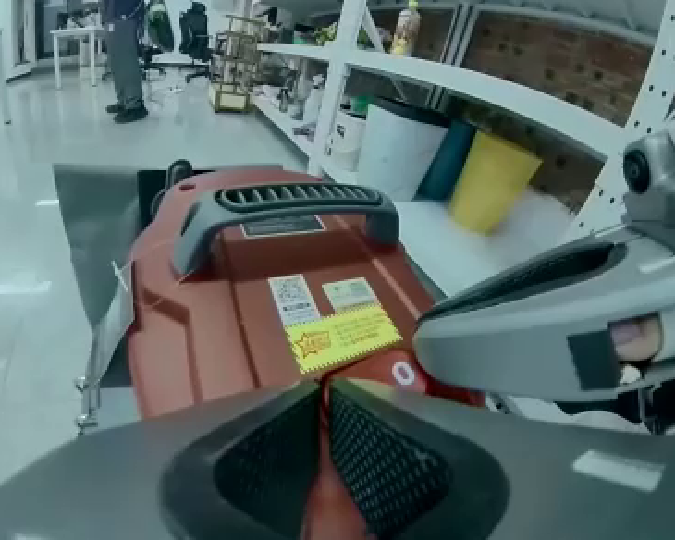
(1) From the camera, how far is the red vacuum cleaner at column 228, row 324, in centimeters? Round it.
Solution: 13 centimeters
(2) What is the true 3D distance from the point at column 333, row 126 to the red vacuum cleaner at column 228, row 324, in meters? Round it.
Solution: 1.06 meters
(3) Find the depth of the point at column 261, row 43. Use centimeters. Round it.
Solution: 173 centimeters
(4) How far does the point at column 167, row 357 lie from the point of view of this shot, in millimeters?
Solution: 117 millimeters
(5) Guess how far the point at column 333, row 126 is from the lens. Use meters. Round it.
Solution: 1.00 meters
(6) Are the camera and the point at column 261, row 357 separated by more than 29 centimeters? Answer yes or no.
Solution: No
